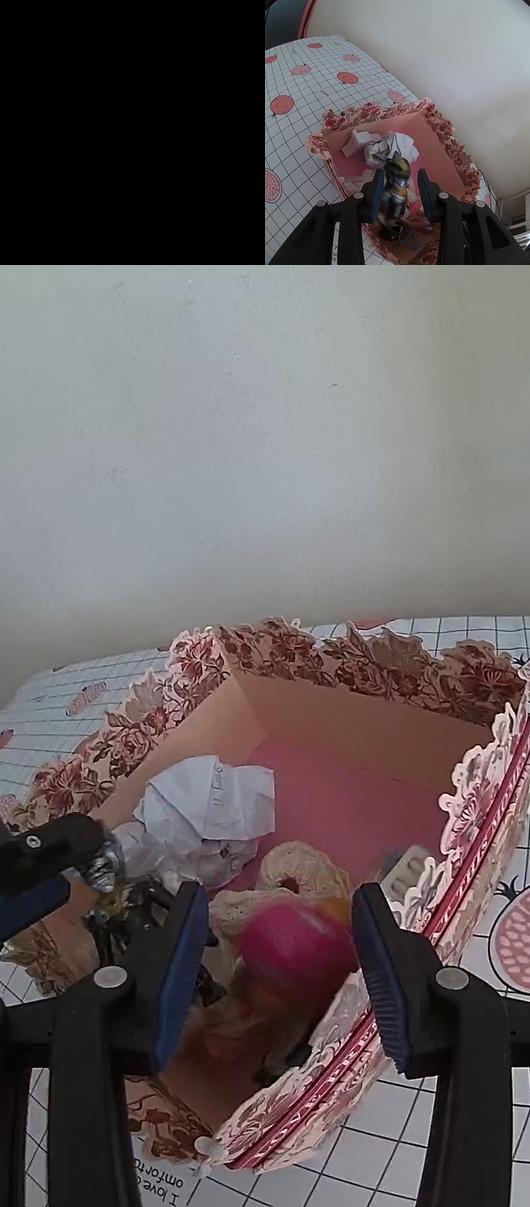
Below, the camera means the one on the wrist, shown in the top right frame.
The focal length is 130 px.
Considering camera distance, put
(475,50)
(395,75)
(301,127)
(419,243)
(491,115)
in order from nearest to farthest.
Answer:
(419,243) < (301,127) < (475,50) < (491,115) < (395,75)

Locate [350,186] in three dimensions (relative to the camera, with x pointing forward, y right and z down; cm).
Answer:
(14.2, -6.1, 6.9)

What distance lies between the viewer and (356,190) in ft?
0.464

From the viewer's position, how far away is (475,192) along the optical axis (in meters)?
0.200

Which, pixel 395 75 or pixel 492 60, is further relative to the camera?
pixel 395 75

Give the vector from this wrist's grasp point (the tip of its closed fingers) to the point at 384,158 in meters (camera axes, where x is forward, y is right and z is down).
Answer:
(0.068, -0.023, -0.002)

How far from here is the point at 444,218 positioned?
0.192 ft

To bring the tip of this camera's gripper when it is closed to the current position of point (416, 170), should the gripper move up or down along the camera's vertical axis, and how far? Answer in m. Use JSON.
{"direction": "down", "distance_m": 0.049}

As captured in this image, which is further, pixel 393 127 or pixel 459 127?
pixel 459 127

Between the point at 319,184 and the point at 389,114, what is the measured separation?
17.8 centimetres

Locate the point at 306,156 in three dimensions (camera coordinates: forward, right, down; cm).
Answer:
(18.6, -16.9, 4.1)

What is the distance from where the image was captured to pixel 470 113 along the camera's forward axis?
0.440 meters

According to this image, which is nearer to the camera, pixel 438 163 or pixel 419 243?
pixel 419 243

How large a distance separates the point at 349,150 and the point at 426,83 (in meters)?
0.417

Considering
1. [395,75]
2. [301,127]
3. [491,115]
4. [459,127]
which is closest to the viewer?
[301,127]

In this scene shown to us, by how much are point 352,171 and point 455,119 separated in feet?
1.456

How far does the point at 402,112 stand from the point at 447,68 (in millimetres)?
319

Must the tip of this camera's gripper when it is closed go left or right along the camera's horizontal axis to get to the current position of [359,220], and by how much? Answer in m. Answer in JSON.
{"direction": "left", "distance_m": 0.026}

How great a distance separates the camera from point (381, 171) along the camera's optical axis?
0.373 feet

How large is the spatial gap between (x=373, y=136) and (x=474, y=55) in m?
0.442

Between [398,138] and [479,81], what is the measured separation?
0.393 metres

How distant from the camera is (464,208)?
66 mm

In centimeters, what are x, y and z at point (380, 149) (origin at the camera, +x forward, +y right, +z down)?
(19.6, -2.8, 2.7)

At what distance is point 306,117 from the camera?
221mm

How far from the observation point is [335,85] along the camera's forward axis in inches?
12.13

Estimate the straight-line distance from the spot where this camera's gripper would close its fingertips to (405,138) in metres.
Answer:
0.100

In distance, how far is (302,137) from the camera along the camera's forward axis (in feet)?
0.648
